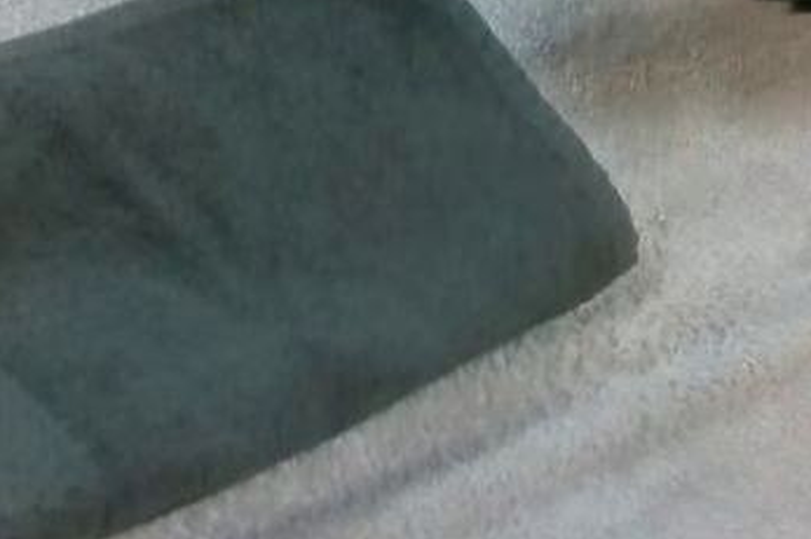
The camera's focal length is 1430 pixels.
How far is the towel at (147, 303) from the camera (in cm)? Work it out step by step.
Real size ~ 14.6 cm
Edge pixels: (29, 35), (227, 483)
Size in the image = sqrt((227 - 29)**2 + (483 - 35)**2) = 490 px
Distance = focal length * real size / size in the image = 1430 * 14.6 / 490 = 42.6 cm
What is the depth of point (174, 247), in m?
0.418
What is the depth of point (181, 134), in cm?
43.5
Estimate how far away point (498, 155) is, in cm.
49.3
